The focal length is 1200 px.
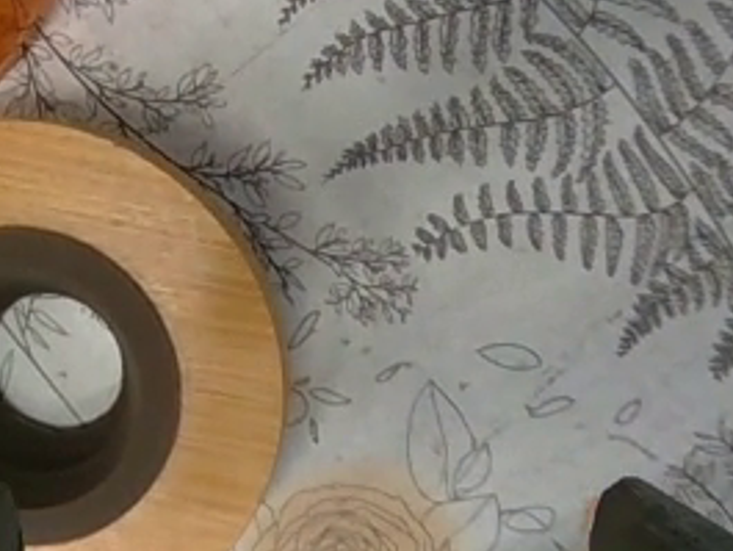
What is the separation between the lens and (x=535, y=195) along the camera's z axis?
0.236 metres

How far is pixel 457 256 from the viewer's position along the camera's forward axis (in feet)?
0.783

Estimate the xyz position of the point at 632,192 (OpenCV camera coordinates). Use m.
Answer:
(0.051, -0.016, 0.235)

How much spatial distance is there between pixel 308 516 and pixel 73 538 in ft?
0.165

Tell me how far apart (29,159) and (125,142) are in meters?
0.018

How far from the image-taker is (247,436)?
22.2cm

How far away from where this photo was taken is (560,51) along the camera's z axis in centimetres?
23.1

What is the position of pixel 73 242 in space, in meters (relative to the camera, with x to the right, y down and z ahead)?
(-0.054, -0.006, 0.218)

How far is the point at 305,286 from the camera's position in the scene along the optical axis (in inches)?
9.48

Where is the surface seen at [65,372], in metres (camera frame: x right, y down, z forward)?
(-0.063, 0.020, 0.246)

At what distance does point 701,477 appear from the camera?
0.244 meters

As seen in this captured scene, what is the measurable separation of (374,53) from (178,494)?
9.2cm

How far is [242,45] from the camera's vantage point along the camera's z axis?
9.21 inches

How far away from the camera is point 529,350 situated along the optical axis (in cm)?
24.1

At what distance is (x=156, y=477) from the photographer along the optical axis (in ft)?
0.736

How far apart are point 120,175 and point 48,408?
6.1cm

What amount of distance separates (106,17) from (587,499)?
0.136 m
